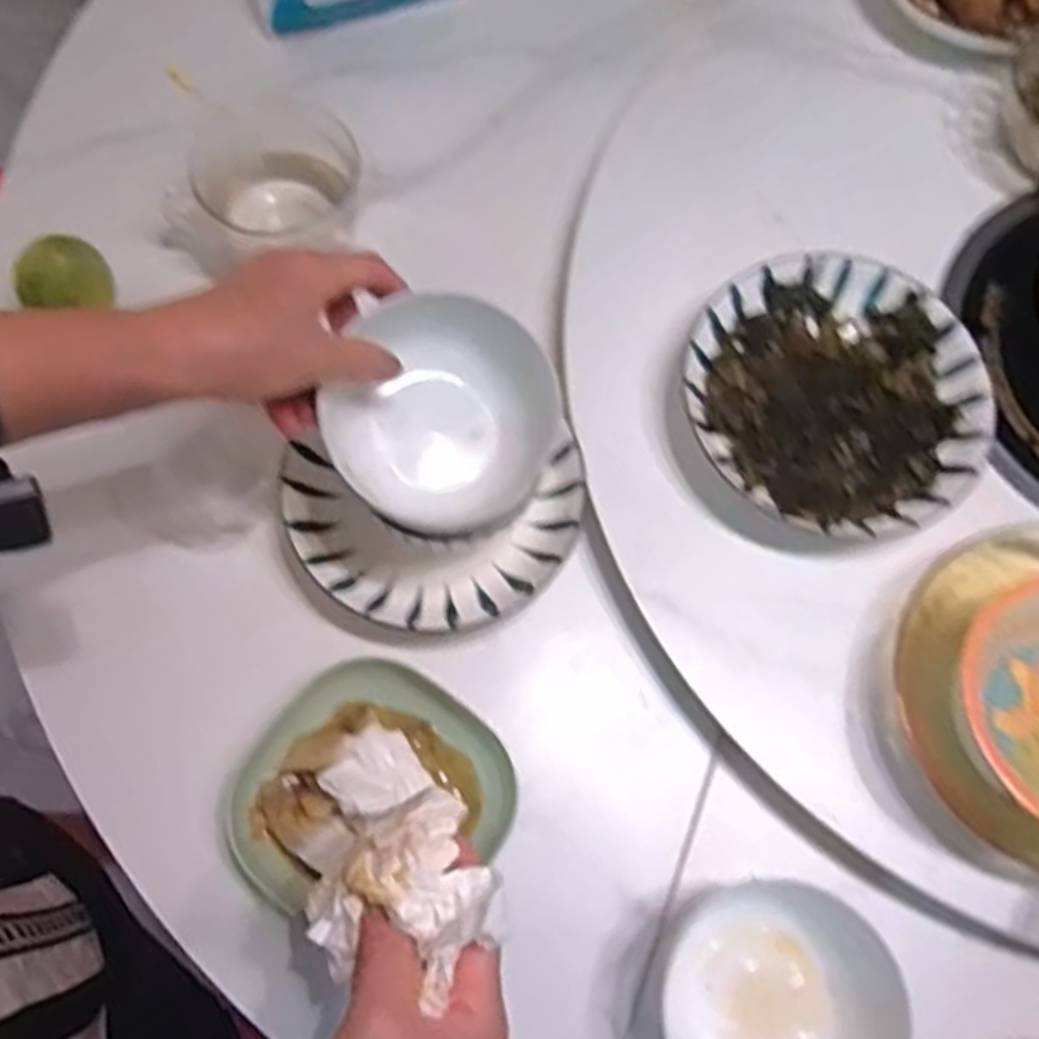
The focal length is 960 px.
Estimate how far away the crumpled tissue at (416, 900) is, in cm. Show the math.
Endpoints: (448, 792), (343, 979)
Actual size ≈ 8.8 cm
Size in pixels = √((448 − 343)² + (979 − 792)²) = 214 px
Depth = focal length × actual size / size in pixels = 960 × 8.8 / 214 = 39.5 cm
